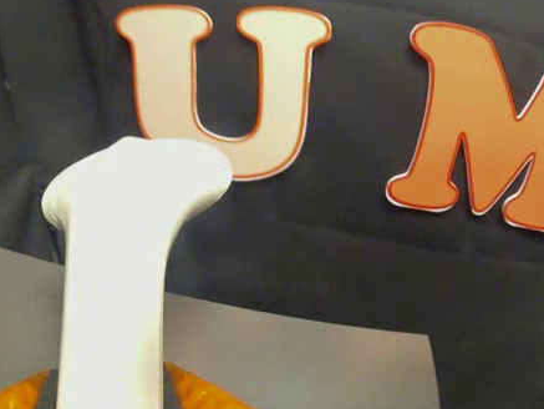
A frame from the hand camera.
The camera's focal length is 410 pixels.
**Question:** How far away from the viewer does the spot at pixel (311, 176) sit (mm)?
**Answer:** Maybe 672 mm.

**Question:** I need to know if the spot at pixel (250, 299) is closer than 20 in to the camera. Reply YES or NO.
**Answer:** NO

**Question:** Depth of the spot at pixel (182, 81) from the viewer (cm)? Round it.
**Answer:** About 63 cm from the camera.

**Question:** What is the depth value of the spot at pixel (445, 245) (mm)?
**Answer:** I'd estimate 674 mm.

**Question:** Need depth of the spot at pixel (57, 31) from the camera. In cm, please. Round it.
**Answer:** It's roughly 63 cm from the lens.

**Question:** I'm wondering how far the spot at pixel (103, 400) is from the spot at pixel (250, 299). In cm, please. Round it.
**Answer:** Approximately 73 cm.

